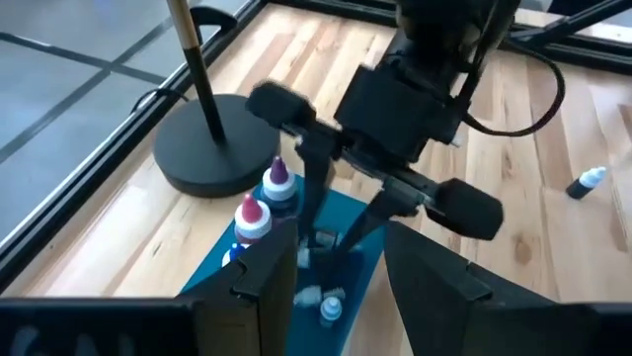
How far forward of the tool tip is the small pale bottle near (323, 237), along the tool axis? approximately 18.1 centimeters
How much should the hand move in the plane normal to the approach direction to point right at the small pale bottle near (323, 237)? left 0.6 centimeters and down 10.5 centimeters
